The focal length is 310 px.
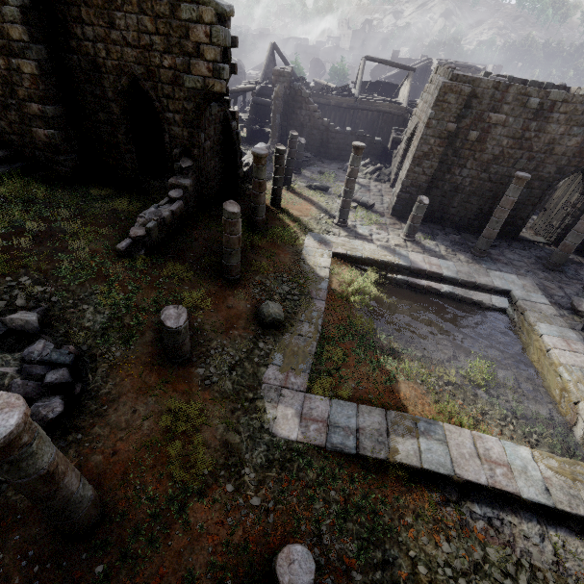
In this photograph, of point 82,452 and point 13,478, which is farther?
point 82,452

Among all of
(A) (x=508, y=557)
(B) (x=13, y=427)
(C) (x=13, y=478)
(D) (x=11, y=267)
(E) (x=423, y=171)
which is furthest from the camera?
(E) (x=423, y=171)

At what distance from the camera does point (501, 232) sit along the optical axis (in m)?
17.4

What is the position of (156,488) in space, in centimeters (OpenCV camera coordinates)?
(-248, 358, 564)

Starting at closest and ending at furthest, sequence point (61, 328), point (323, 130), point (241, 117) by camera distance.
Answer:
point (61, 328), point (323, 130), point (241, 117)

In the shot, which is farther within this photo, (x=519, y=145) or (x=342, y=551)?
(x=519, y=145)

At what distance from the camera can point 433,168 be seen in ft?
51.5

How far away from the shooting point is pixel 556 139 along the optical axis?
14388 mm

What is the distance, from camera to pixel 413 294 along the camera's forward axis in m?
12.5

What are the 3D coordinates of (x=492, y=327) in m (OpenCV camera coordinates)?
(7.44, 1.31, 11.58)

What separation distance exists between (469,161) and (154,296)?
630 inches

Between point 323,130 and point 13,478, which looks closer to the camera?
point 13,478

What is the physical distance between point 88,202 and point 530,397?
51.6 feet

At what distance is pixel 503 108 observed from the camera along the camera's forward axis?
13982 millimetres

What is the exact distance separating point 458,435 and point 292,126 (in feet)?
79.9

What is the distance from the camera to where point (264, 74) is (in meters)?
29.1

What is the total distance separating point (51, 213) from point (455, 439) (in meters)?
13.2

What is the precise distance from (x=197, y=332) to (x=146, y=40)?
9.22 meters

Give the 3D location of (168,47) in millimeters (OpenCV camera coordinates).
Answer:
(-3836, -7610, 9434)

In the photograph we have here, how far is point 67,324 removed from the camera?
7330mm

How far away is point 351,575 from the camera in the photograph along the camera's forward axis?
5.26 m

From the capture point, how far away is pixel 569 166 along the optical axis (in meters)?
14.9

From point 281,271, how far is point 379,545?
822 centimetres
